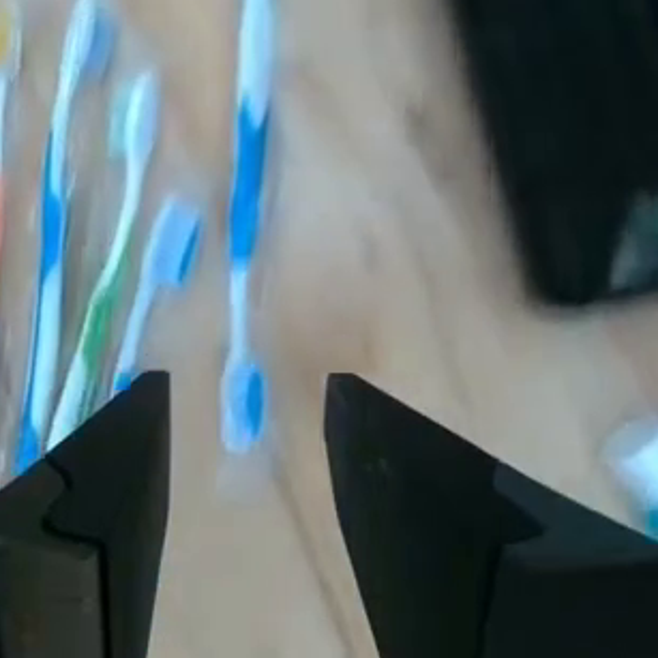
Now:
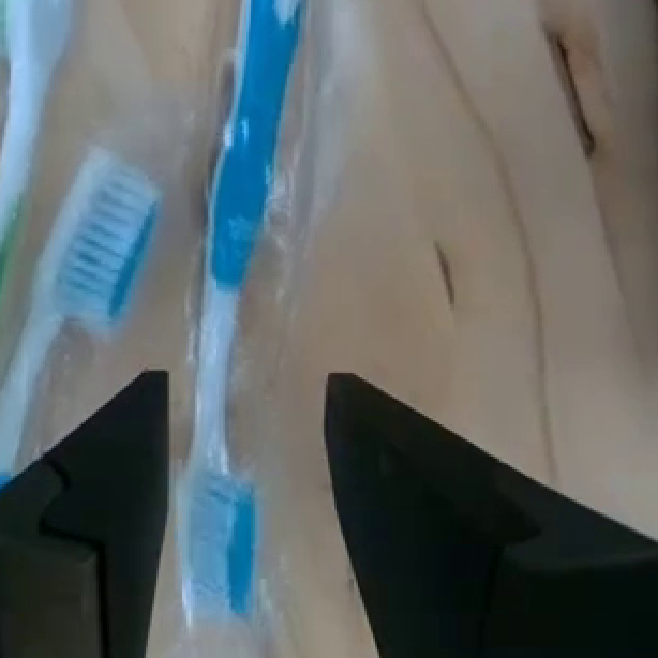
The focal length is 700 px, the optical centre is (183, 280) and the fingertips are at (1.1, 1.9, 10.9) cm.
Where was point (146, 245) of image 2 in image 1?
[195, 243]
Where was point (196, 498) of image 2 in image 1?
[230, 374]
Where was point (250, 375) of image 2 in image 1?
[257, 308]
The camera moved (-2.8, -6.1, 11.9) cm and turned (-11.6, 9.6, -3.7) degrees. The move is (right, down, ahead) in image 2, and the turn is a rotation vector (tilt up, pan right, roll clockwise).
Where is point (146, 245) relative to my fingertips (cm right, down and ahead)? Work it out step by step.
In image 1: (195, 243)
Lens distortion: small
Without the rotation = (195, 243) rotated by (11.6, -9.6, 3.7) degrees = (82, 93)
Parallax in y = 93 − 245 = -152 px
Pixels from centre = 93 − 280 = -187 px
Depth = (focal length × move down − pixels from centre × move ahead) ÷ parallax = (700 × (-6.1) − (-187) × 11.9) ÷ (-152) = (-4270 − (-2225.3)) ÷ (-152) = -2044.7 ÷ (-152) = 13.5 cm
Right of the camera = (x − centre x) × depth ÷ focal length = (146 − 183) × 13.5 ÷ 700 = -0.7 cm
Down from the camera = (y − centre y) × depth ÷ focal length = (245 − 280) × 13.5 ÷ 700 = -0.7 cm
Offset = (right, down, depth) − fingertips = (-0.7, -0.7, 13.5) − (1.1, 1.9, 10.9) = (-1.8, -2.6, 2.6) cm
Between the fingers? no
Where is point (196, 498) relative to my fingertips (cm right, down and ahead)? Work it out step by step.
In image 1: (230, 374)
Lens distortion: small
Without the rotation = (230, 374) rotated by (11.6, -9.6, 3.7) degrees = (111, 231)
Parallax in y = 231 − 498 = -267 px
Pixels from centre = 231 − 280 = -49 px
Depth = (focal length × move down − pixels from centre × move ahead) ÷ parallax = (700 × (-6.1) − (-49) × 11.9) ÷ (-267) = (-4270 − (-583.1)) ÷ (-267) = -3686.9 ÷ (-267) = 13.8 cm
Right of the camera = (x − centre x) × depth ÷ focal length = (196 − 183) × 13.8 ÷ 700 = 0.3 cm
Down from the camera = (y − centre y) × depth ÷ focal length = (498 − 280) × 13.8 ÷ 700 = 4.3 cm
Offset = (right, down, depth) − fingertips = (0.3, 4.3, 13.8) − (1.1, 1.9, 10.9) = (-0.8, 2.4, 2.9) cm
Between the fingers? no
